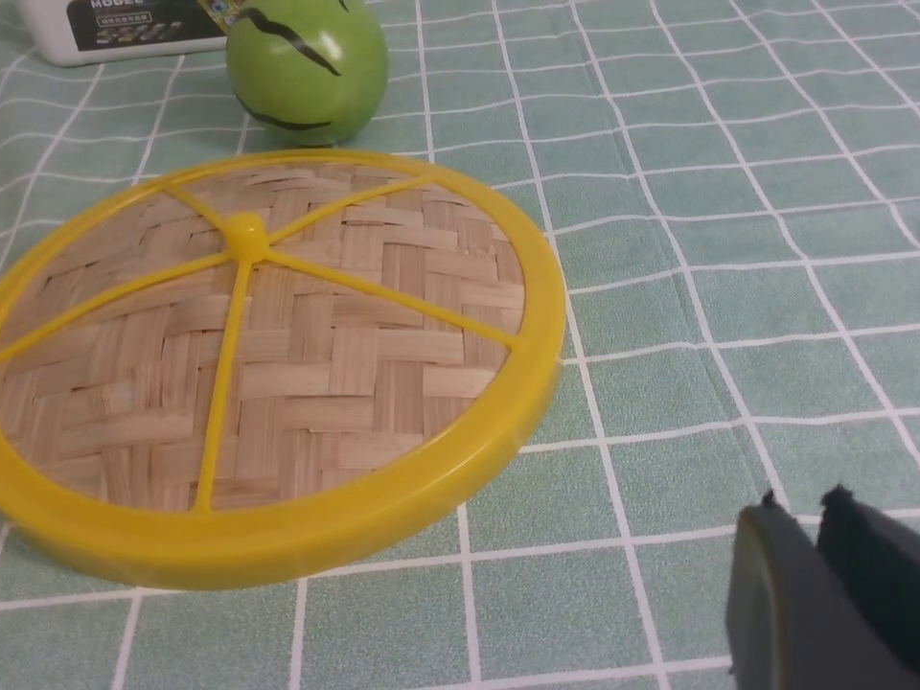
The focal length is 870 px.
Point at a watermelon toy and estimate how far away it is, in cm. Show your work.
Position in the image: (307, 58)
Edge pixels: (228, 73), (387, 73)
Size in pixels = 387 - 228 = 159 px
Actual size: about 7.4 cm
Distance = focal length * actual size / size in pixels = 870 * 7.4 / 159 = 40.5 cm
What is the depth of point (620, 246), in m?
0.362
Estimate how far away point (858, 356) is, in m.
0.306
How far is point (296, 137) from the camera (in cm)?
42.2
